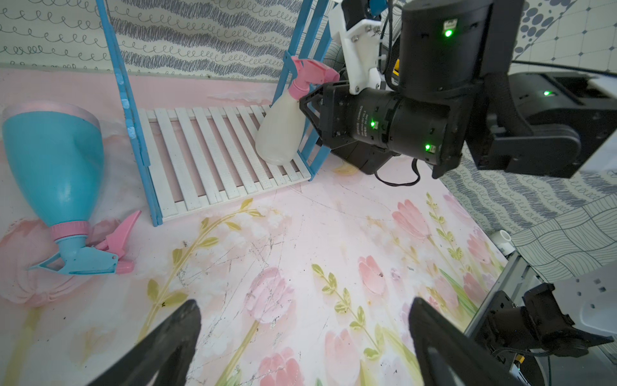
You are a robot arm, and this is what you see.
Q: Estimate the straight-line distance from the gripper tips to the white bottle at (281, 129).
A: 12.3 inches.
